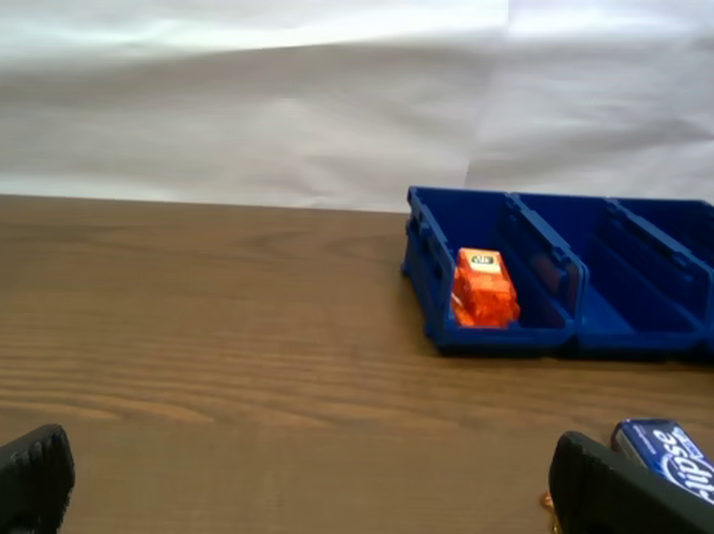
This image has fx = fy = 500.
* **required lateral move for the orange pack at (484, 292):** Right
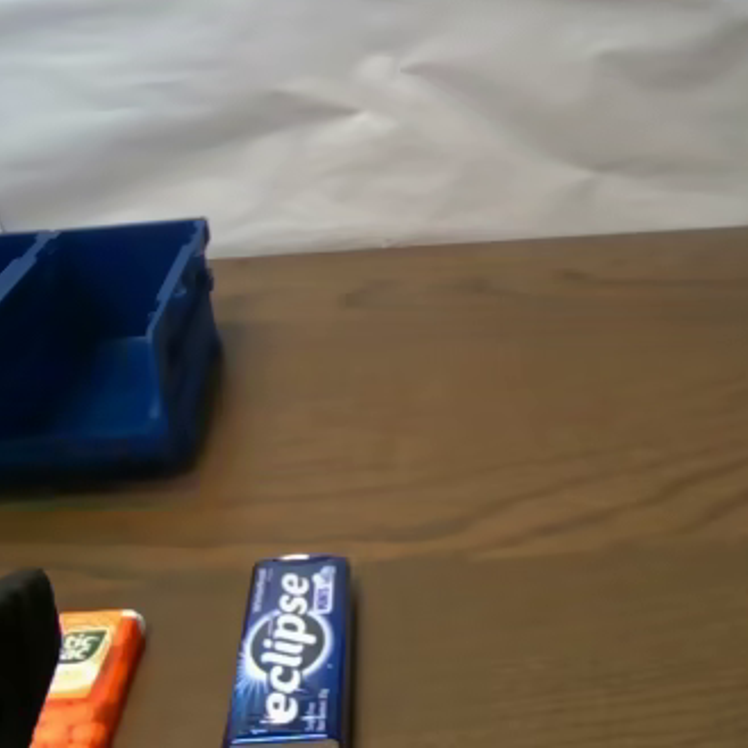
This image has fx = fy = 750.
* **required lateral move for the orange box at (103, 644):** Left
